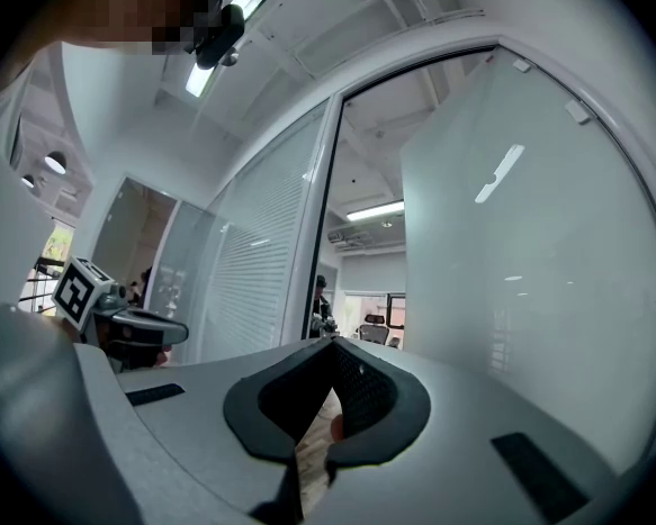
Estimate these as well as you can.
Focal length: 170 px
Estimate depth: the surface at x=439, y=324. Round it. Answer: 0.47 metres
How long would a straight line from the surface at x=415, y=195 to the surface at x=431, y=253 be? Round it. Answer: 0.30 metres
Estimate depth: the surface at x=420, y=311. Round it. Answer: 0.52 metres
